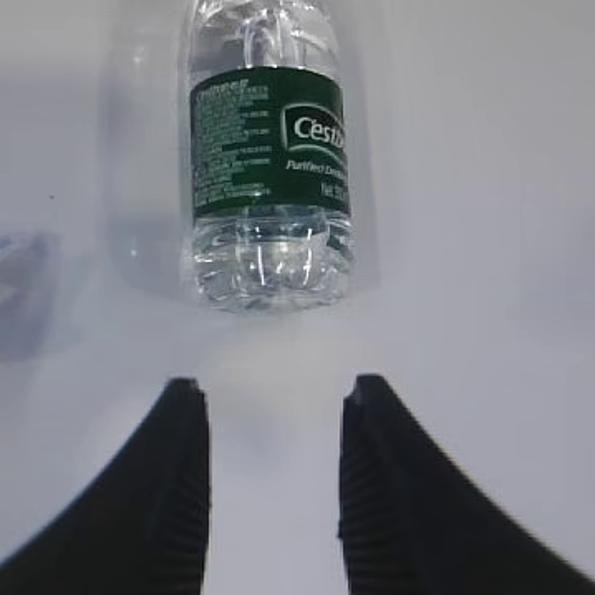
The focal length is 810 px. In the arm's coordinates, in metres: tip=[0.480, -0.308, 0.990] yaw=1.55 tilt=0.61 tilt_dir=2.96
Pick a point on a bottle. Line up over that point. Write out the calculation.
Bottle: at (270, 199)
Where the gripper would land: (202, 385)
Offset right in the image ≈ 0.021 m
Offset up in the image ≈ 0.064 m
Image right, in the arm's axes = (cos(yaw), sin(yaw)) = (cos(1.55), sin(1.55)) = (0.021, 1.000)
Image up, in the arm's axes = (-sin(yaw), cos(yaw)) = (-1.000, 0.021)
Move = offset right * image right + offset up * image up = 0.021 * (0.021, 1.000) + 0.064 * (-1.000, 0.021) = (-0.064, 0.022) m
New position = tip + move = (0.480, -0.308) + (-0.064, 0.022) = (0.416, -0.286) m
Distance to move = sqrt((-0.064)^2 + 0.022^2) = 0.068 m
Lined up to begin with (within 0.02 m)? 0.068 >= 0.02, so no
